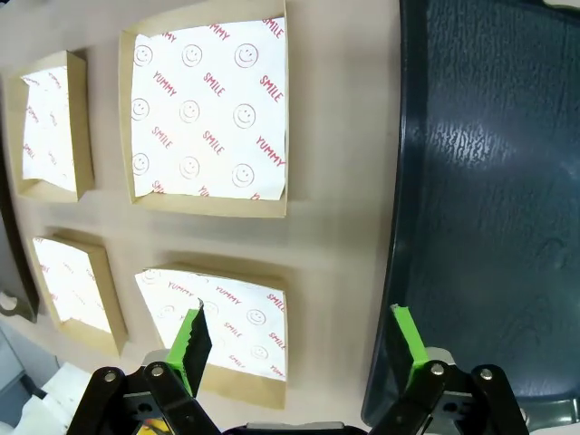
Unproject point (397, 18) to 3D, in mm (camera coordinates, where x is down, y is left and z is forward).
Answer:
(-132, -66, 175)

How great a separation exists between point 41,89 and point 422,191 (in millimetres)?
389

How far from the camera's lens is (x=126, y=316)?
338 millimetres

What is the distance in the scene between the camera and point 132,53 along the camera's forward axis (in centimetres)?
21.5

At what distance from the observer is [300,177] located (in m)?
0.230

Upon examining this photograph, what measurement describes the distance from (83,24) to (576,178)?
0.436 meters

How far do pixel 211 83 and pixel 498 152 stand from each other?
206 mm

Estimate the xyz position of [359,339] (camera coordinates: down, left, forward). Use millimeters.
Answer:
(98, -56, 267)

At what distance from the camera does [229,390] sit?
30.7 cm

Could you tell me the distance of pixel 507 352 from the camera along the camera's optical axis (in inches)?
9.10

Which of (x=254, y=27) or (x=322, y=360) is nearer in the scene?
(x=254, y=27)

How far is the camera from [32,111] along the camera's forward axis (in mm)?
276

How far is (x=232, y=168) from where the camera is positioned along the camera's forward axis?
0.240 metres

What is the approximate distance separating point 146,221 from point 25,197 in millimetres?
173

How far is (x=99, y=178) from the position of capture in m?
0.279

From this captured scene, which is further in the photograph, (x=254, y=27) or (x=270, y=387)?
(x=270, y=387)

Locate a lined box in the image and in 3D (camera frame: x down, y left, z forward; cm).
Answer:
(208,114), at (-8.2, 6.3, 22.9)

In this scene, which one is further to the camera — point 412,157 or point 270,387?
point 270,387
